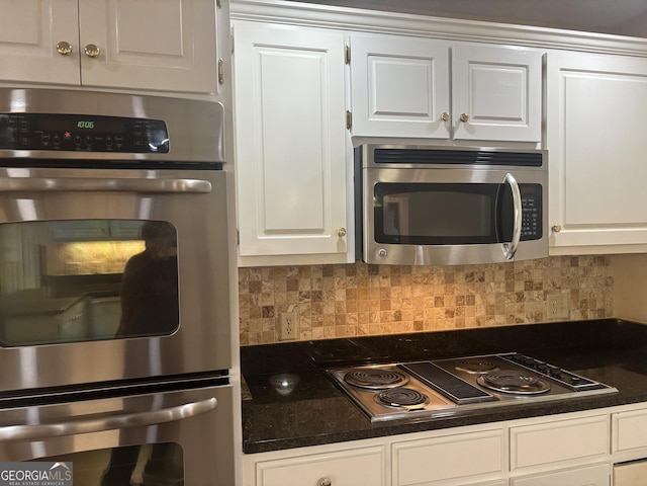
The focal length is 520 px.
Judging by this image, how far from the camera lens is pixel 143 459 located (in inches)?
50.4

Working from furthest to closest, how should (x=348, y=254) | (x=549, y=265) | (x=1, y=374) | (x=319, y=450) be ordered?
(x=549, y=265)
(x=348, y=254)
(x=319, y=450)
(x=1, y=374)

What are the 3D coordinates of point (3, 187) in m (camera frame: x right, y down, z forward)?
(-0.72, -0.12, 1.16)

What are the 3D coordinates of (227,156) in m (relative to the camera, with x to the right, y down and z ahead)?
(-0.25, -0.22, 1.34)

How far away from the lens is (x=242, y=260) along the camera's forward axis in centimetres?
170

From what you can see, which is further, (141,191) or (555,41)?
(555,41)

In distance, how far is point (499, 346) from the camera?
230cm

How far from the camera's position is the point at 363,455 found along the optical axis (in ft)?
4.94

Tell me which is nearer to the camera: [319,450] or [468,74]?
[319,450]

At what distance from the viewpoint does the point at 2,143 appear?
3.87 feet

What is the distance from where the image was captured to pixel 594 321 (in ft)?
7.95

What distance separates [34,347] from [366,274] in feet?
4.18

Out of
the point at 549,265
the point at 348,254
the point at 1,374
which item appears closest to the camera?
the point at 1,374

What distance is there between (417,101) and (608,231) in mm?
943

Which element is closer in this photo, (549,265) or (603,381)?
(603,381)

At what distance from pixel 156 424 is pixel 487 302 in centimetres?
155

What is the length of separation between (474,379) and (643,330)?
3.13 ft

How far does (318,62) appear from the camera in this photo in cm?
173

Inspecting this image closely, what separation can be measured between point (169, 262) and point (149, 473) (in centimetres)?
53

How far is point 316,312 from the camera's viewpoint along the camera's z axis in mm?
2096

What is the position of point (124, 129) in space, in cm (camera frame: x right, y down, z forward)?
(-48, -28, 126)

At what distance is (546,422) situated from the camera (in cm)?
166

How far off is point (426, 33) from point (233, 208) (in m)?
0.99
